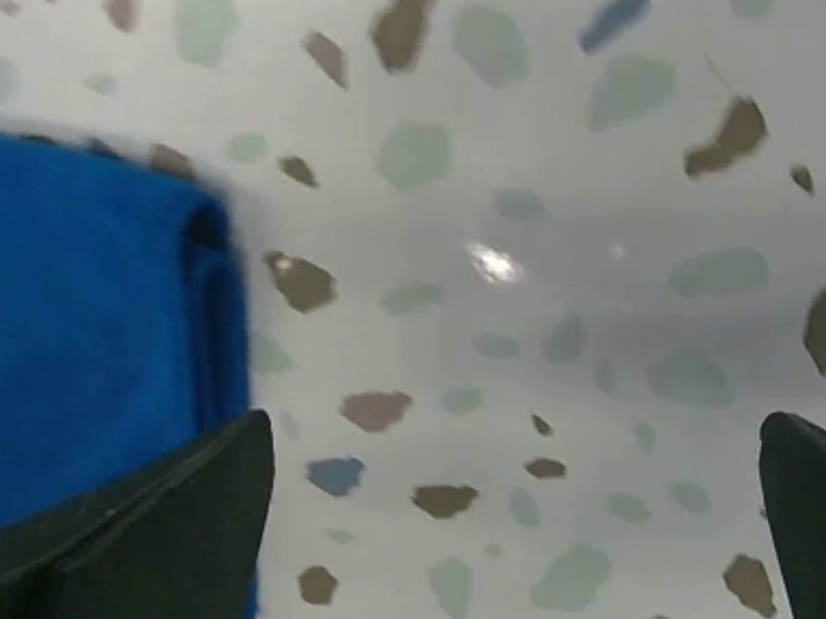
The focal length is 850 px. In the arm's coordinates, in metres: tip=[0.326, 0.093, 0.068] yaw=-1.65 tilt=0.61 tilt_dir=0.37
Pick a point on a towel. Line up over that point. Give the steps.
Towel: pixel (35, 321)
Going straight down, the gripper lands at: (584, 337)
Error right in the image ≈ -0.158 m
Error up in the image ≈ -0.009 m
Image right, in the arm's axes = (cos(yaw), sin(yaw)) = (cos(-1.65), sin(-1.65)) = (-0.079, -0.997)
Image up, in the arm's axes = (-sin(yaw), cos(yaw)) = (0.997, -0.079)
Move = error right · image right + error up · image up = -0.158 · (-0.079, -0.997) + (-0.009) · (0.997, -0.079) = (0.004, 0.158) m
New position = tip + move = (0.326, 0.093) + (0.004, 0.158) = (0.330, 0.251) m
Distance to move = √(0.004² + 0.158²) = 0.158 m
Lined up to begin with (within 0.02 m)? 0.158 ≥ 0.02, so no
